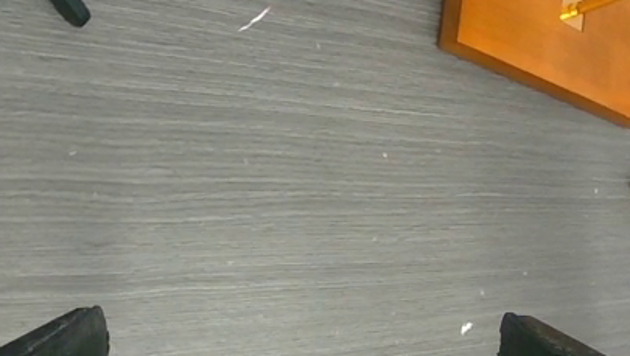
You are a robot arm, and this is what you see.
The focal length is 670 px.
Q: Distance of the spot at pixel (296, 261) from the lens? Answer in a sentence.
A: From the look of it, the spot at pixel (296, 261) is 15.1 inches from the camera.
Q: Report the point-to-point distance between the spot at pixel (206, 97) and the spot at pixel (185, 69). Answer in a sentence.
A: The direct distance between the spot at pixel (206, 97) and the spot at pixel (185, 69) works out to 0.7 inches.
Q: How far does the camera sit from the spot at pixel (185, 69)? Answer in a sentence.
A: The distance between the lens and the spot at pixel (185, 69) is 14.2 inches.
Q: which of the spot at pixel (44, 193) and the spot at pixel (206, 97) does the camera see from farther away
Answer in a sentence.
A: Of the pair the spot at pixel (44, 193) and the spot at pixel (206, 97), the one farther out is the spot at pixel (206, 97).
Q: Could you estimate how far the spot at pixel (409, 156) is from the camera? Answer in a sentence.
A: Relative to the camera, the spot at pixel (409, 156) sits at a depth of 17.1 inches.
Q: How far is the spot at pixel (409, 156) from the spot at pixel (296, 261)? Answer in a sentence.
A: The real-world distance between the spot at pixel (409, 156) and the spot at pixel (296, 261) is approximately 4.2 inches.
Q: At what distance from the camera does the spot at pixel (17, 100) appear? Answer in a sentence.
A: Measured from the camera, the spot at pixel (17, 100) is 12.4 inches away.
